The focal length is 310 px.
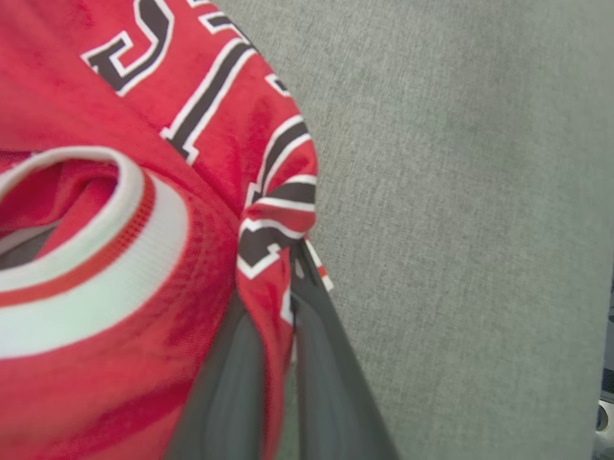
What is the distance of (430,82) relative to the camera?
151 millimetres

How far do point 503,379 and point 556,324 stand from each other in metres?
0.037

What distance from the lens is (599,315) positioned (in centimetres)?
15.0

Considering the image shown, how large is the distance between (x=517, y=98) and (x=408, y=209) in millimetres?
91

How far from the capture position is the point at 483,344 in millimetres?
129

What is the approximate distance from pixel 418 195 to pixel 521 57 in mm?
107

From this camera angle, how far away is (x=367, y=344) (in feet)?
0.379

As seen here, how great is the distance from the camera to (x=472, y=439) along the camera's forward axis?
12.0 centimetres

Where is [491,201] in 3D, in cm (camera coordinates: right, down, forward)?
(8.0, -1.3, 14.5)

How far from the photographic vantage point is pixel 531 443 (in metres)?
0.127

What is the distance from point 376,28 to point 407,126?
0.053 metres

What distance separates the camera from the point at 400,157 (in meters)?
0.137

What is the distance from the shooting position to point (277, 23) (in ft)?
0.450

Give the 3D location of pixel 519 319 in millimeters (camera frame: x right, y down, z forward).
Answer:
(86, 36, 137)

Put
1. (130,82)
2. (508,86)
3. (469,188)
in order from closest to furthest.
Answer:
(130,82), (469,188), (508,86)

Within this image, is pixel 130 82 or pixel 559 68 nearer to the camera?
pixel 130 82

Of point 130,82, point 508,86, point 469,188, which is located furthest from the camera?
point 508,86

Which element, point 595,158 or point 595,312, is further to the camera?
point 595,158

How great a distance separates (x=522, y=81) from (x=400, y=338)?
146 millimetres

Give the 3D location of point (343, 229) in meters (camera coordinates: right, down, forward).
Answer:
(0.014, 0.000, 0.123)

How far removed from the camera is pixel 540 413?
0.431 feet

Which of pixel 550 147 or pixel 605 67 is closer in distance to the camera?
pixel 550 147

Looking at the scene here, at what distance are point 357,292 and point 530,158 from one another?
11.1cm
